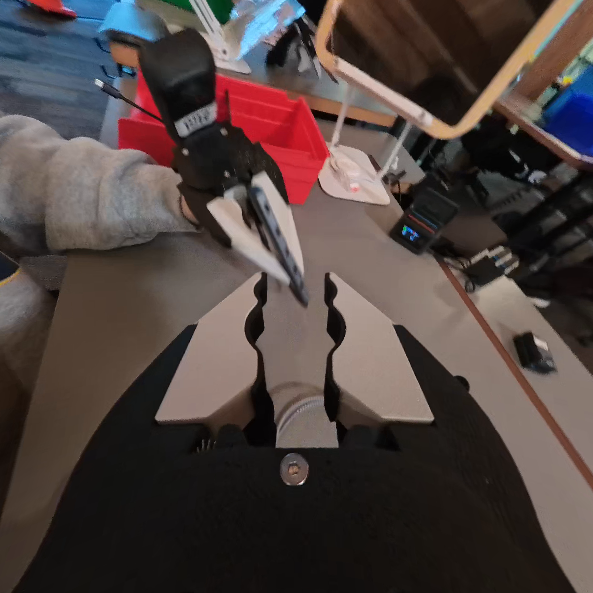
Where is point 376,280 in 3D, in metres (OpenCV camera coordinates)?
(0.134, -0.026, 0.414)

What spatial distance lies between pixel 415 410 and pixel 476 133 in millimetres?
2845

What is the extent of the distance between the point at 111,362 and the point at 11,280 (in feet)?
0.414

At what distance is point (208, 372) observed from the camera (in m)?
0.076

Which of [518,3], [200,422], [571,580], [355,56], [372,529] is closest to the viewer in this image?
[372,529]

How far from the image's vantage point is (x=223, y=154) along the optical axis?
22.8 cm

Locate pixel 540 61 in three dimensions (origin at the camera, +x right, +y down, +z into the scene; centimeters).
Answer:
(186.3, -179.7, 190.4)

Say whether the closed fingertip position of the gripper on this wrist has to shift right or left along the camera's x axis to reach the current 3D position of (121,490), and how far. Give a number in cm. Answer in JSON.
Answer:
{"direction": "left", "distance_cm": 3.5}

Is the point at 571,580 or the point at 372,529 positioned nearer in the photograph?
the point at 372,529

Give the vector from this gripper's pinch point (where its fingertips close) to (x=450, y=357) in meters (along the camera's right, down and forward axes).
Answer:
(0.227, 0.104, 0.213)

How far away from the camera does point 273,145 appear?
54.1cm

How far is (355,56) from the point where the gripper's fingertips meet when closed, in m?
0.524

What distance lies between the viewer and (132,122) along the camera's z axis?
30.0cm

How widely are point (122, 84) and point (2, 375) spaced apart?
0.613 m

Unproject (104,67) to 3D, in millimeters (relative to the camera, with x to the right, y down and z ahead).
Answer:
(-1490, -1775, 1929)

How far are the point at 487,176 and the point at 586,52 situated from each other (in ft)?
8.416

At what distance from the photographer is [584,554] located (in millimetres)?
266

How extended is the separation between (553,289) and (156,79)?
2361 millimetres

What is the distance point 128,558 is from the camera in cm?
4.0

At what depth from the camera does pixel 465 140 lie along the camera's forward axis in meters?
2.098

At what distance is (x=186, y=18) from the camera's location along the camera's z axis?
2.337ft

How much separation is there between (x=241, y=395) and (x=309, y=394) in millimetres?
230

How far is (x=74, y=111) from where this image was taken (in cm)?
154.8

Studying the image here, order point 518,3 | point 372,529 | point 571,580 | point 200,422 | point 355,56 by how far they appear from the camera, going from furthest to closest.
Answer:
point 355,56 → point 518,3 → point 571,580 → point 200,422 → point 372,529

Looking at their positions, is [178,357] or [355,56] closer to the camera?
[178,357]

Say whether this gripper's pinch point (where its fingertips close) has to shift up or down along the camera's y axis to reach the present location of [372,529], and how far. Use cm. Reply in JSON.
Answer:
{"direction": "down", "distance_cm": 5.3}

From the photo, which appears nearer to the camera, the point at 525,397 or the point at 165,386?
the point at 165,386
